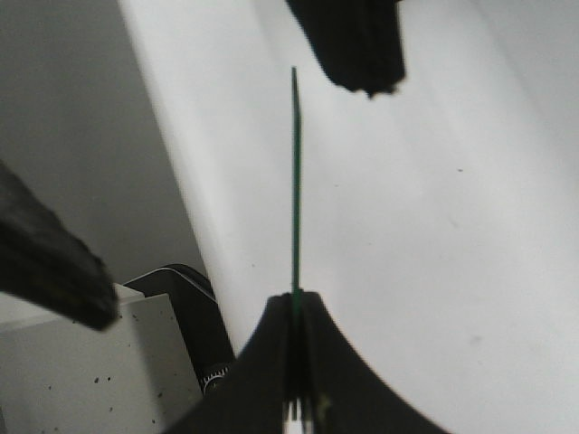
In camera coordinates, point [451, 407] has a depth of 8.2in.
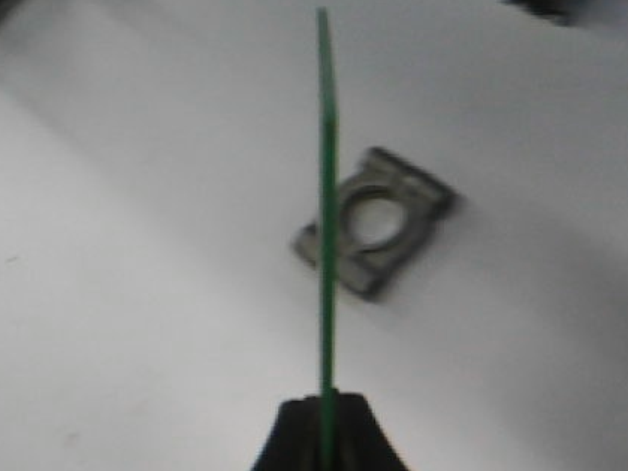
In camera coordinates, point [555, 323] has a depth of 10.3in.
